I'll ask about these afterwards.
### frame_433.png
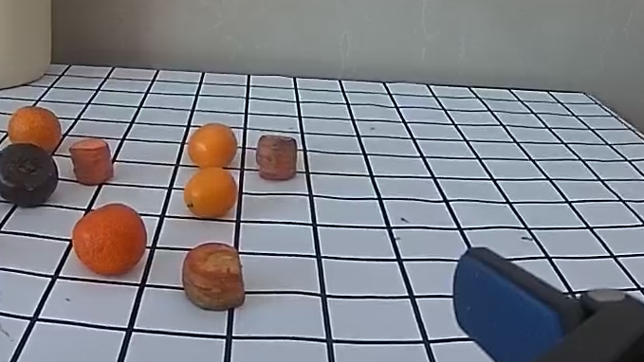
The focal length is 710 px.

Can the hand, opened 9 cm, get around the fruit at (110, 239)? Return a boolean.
True
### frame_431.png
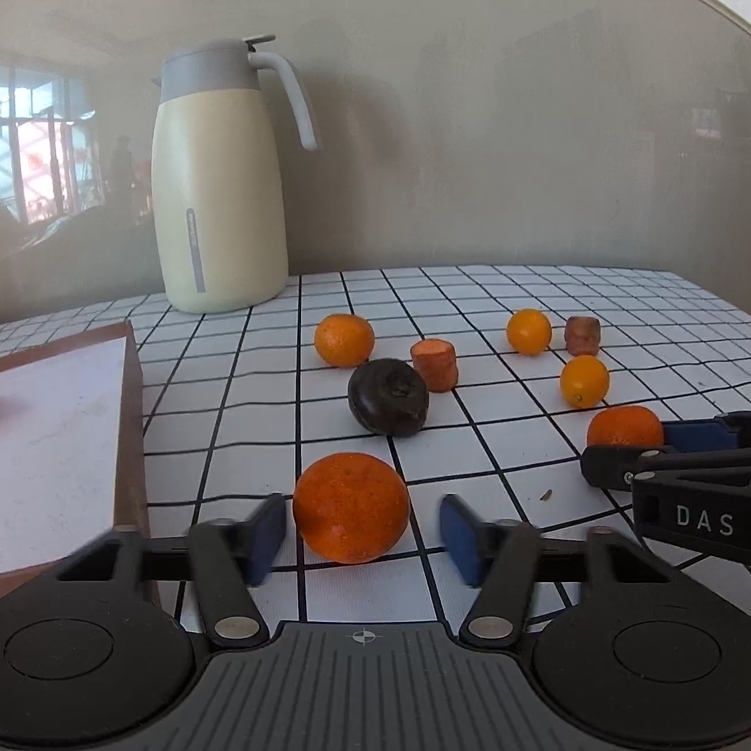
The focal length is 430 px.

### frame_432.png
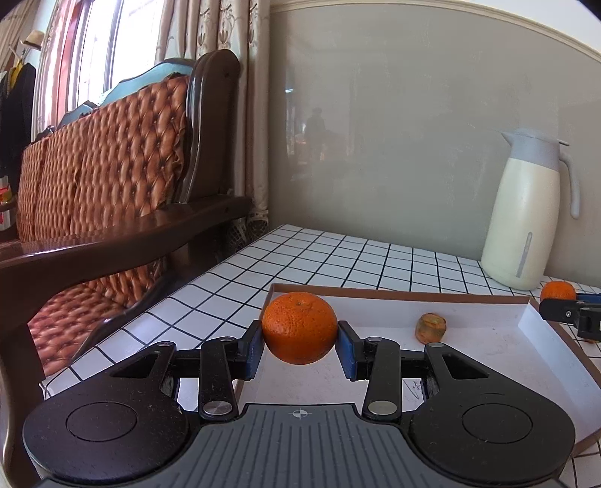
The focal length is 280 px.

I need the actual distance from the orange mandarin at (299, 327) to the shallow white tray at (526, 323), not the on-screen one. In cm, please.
Roughly 32.5 cm.
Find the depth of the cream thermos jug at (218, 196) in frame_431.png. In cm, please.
It's 34.0 cm away.
